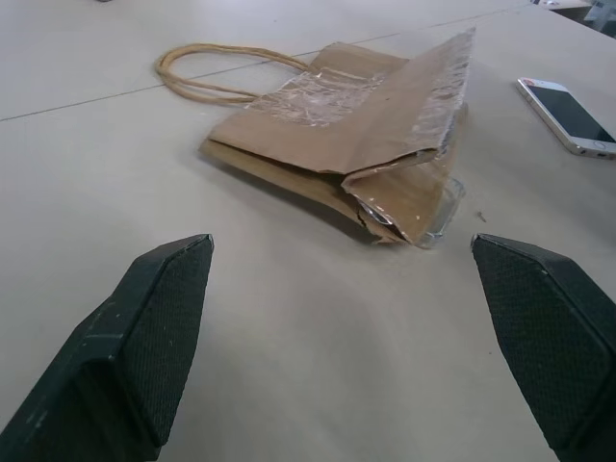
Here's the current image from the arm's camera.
the spot at (518,327) distance from viewpoint: 80mm
the spot at (518,327) / the spot at (362,167) distance: 113mm
the spot at (381,45) minus the spot at (269,296) depth: 243mm
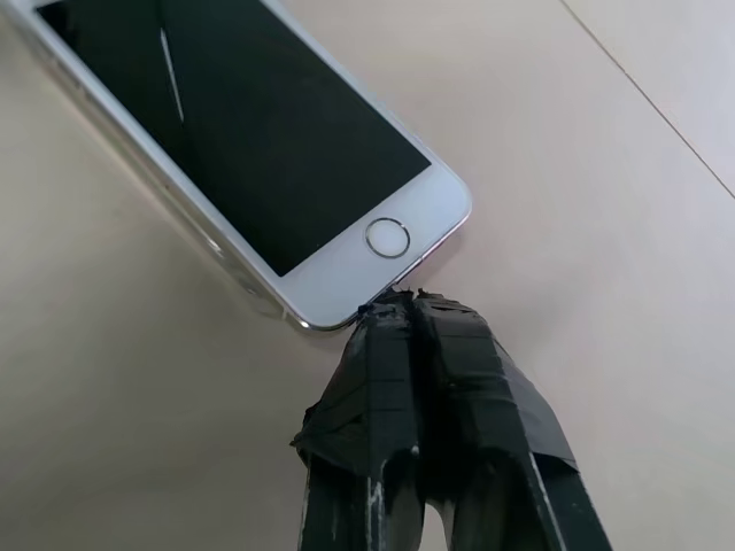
the round button near (388,238) distance from viewpoint: 111mm
the spot at (626,26) / the round button near (388,238) distance: 173mm
the spot at (725,375) minus the spot at (457,381) depth: 83mm
